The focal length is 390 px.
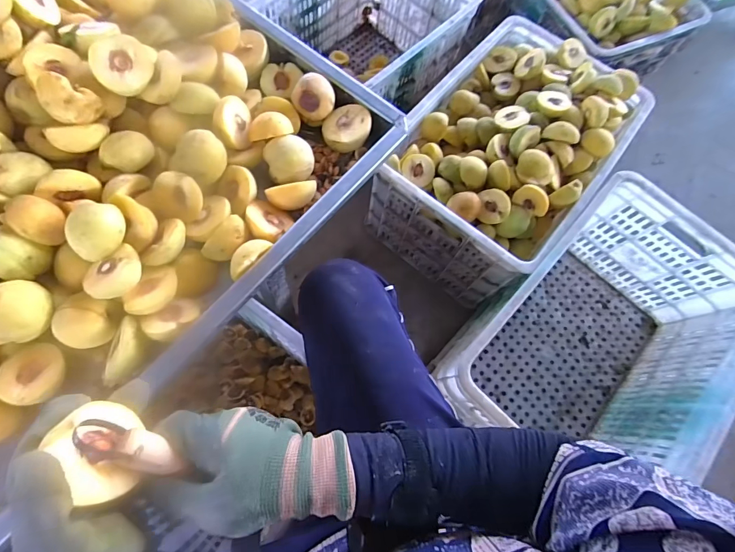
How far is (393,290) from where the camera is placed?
550 millimetres

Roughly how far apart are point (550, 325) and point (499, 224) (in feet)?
1.079

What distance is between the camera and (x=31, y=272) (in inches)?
15.57

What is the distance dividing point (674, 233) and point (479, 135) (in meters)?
0.394

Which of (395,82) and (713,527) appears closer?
(713,527)

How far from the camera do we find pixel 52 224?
0.398 meters

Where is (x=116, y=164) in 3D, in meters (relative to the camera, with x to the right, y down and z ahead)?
(-0.288, -0.128, 0.434)

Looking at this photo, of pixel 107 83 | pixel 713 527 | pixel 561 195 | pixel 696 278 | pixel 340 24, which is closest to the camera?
pixel 713 527

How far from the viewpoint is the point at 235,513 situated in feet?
0.824

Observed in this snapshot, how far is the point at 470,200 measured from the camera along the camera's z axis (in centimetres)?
67.4

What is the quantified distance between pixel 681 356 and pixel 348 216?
2.453 ft

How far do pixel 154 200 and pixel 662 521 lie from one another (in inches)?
20.46

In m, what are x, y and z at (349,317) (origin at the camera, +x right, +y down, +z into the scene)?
(-0.021, 0.047, 0.448)

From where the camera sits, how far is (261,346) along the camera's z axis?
805 mm

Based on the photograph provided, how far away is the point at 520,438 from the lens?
0.305m

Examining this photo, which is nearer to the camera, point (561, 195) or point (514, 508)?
point (514, 508)

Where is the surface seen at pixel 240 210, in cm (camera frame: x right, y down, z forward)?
(-15.5, -8.0, 46.8)

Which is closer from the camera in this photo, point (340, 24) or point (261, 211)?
point (261, 211)

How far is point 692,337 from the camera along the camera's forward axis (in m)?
0.766

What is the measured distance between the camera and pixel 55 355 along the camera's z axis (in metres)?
0.401

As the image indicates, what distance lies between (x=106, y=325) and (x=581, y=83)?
2.888 feet

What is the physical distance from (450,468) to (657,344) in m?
0.781

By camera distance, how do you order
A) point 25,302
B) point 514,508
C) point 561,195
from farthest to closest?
point 561,195
point 25,302
point 514,508
